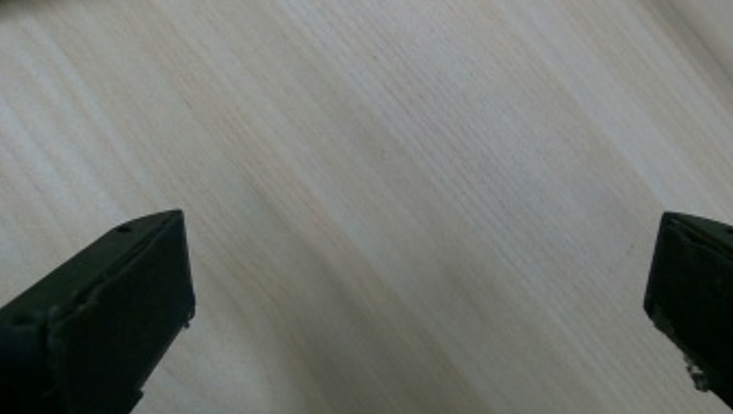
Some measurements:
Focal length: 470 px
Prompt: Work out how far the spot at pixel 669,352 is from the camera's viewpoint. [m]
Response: That's 0.143 m.

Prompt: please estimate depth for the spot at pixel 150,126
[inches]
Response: Looks like 5.4 in.

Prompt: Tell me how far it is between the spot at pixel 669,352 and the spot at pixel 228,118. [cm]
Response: About 15.1 cm, straight-line.

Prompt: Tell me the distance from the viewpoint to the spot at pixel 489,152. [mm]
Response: Around 144 mm.

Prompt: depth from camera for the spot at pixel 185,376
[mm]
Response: 131 mm.

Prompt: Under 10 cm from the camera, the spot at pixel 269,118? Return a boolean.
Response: false

